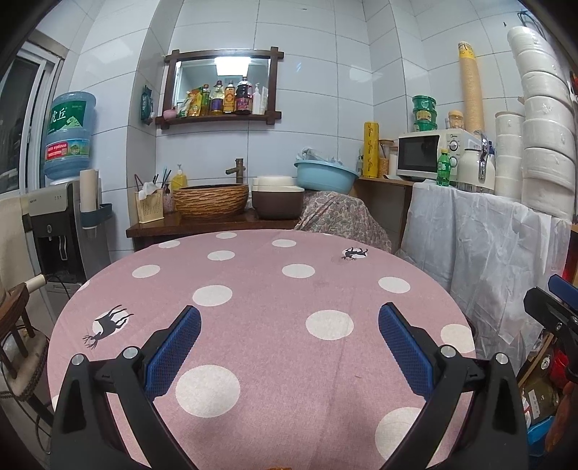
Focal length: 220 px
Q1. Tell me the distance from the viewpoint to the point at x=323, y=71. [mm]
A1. 1185 mm

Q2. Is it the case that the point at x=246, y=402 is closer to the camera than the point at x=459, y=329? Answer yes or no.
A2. yes

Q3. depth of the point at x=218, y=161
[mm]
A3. 1231 mm

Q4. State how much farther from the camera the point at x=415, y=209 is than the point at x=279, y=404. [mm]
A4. 669 mm

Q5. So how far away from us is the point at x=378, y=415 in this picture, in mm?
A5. 149 mm

